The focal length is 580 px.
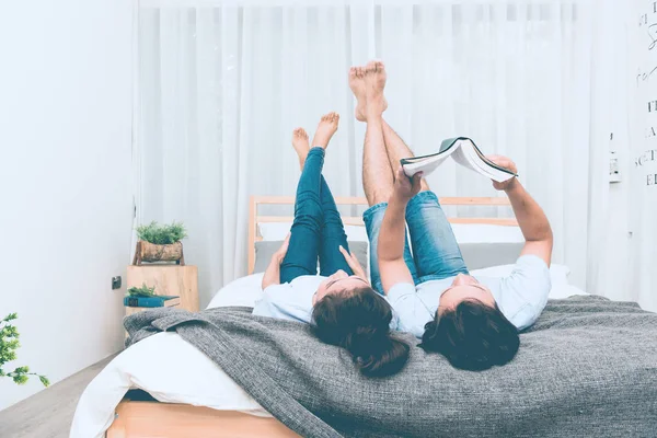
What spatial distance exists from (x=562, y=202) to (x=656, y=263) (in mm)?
578

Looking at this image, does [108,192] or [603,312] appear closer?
[603,312]

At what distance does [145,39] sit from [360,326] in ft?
9.39

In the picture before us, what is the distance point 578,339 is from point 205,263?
255 cm

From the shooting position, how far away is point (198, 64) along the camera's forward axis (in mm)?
3441

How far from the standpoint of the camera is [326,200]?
7.57 ft

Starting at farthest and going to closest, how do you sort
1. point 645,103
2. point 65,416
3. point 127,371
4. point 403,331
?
point 645,103, point 65,416, point 403,331, point 127,371

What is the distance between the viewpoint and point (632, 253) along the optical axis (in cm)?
328

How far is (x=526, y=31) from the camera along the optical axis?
3355 mm

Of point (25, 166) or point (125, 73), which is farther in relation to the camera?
point (125, 73)

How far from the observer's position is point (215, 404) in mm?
1135

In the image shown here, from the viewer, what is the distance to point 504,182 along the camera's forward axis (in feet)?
5.13

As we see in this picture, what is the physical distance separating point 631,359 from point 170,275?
7.86 feet

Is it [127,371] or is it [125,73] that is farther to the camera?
[125,73]

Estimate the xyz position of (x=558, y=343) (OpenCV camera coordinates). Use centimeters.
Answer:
(49, 26, 122)

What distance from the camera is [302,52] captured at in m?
3.42

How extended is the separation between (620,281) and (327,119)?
2.02 meters

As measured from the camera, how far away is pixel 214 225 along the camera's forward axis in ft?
11.3

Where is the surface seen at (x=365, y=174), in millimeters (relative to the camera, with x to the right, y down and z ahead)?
(140, -169, 2205)

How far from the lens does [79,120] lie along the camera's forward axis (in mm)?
2879

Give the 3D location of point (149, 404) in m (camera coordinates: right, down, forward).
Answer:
(-0.36, 0.38, 1.17)

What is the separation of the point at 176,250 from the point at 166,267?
125 mm

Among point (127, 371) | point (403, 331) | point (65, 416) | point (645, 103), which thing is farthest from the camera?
point (645, 103)
